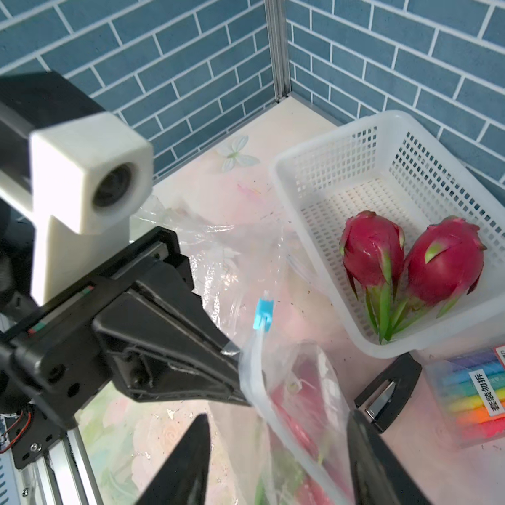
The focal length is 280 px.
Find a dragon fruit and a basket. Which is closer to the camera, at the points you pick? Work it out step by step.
Dragon fruit: pixel (372, 240), depth ≈ 40.1 cm
Basket: pixel (378, 165), depth ≈ 56.0 cm
Depths: 40.1 < 56.0
Closer to the camera: dragon fruit
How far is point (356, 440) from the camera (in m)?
0.08
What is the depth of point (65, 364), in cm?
12.3
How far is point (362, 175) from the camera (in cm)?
56.4
